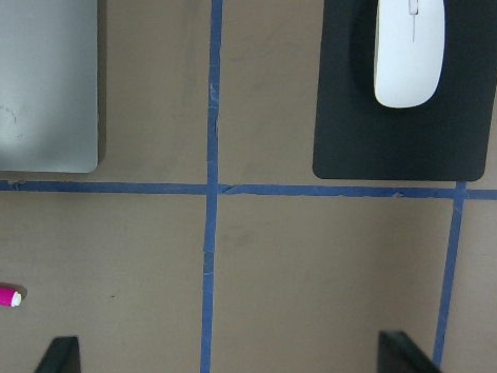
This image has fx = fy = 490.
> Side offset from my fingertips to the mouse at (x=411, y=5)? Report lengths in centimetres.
17.1 centimetres right.
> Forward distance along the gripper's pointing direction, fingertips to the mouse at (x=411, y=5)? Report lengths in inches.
~10.5 inches.
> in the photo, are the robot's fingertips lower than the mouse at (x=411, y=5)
Yes.
